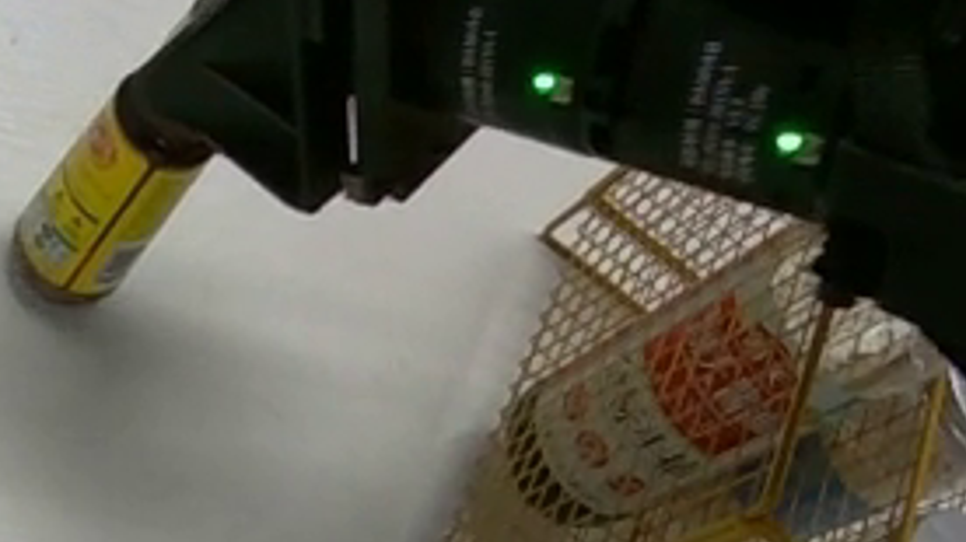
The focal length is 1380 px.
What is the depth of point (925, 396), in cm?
42.9
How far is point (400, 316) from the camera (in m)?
0.595
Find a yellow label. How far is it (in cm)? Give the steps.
Location: (106, 201)
Opposite edges: (55, 177), (145, 242)
Apparent span = sqrt((145 - 55)**2 + (242 - 177)**2) = 111 px
True span ~ 3.8 cm
Depth = focal length * true span / apparent span = 1380 * 3.8 / 111 = 47.2 cm
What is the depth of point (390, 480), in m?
0.566
